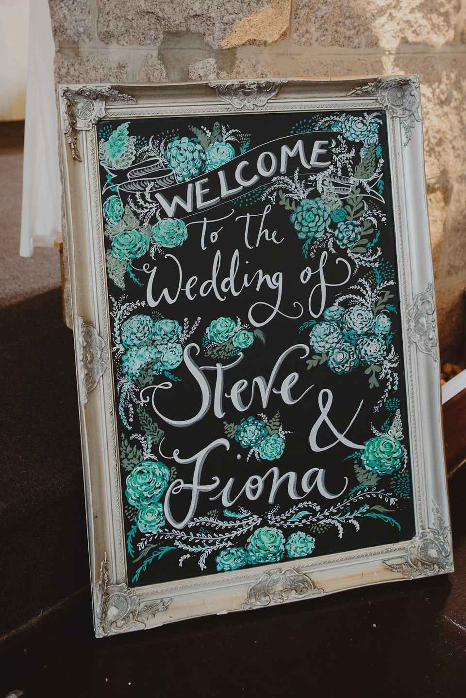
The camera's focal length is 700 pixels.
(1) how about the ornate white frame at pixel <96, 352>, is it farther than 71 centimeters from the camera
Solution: Yes
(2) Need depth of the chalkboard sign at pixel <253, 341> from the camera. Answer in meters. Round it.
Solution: Looks like 1.30 meters.
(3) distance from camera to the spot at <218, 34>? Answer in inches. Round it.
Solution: Somewhere near 56 inches.
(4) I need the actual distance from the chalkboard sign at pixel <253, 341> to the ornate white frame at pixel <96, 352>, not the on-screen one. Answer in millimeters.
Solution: About 287 millimeters, straight-line.
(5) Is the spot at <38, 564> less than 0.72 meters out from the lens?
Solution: No
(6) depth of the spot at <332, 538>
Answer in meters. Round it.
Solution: Close to 1.36 meters.
